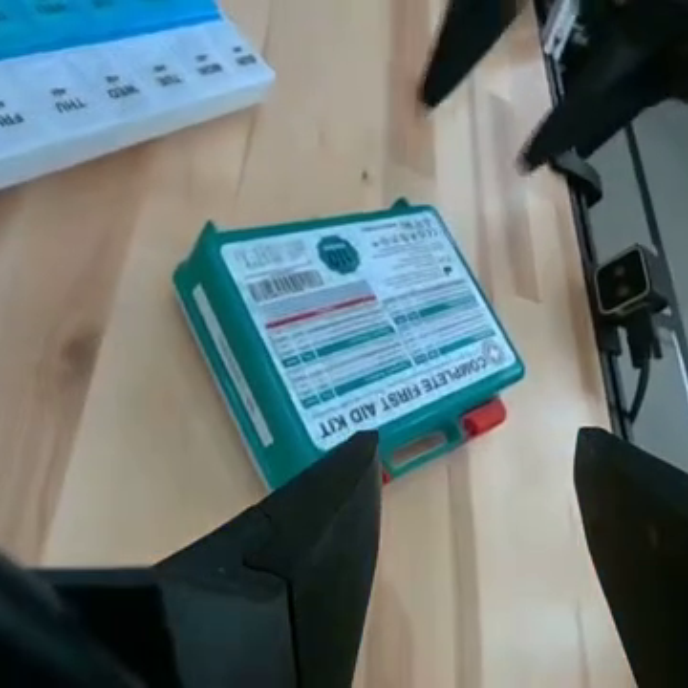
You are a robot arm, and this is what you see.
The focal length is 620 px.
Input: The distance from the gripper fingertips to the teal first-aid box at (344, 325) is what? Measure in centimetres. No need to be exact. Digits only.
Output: 18
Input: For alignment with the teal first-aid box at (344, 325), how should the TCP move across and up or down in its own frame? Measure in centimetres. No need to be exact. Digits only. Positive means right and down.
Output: -5, 3
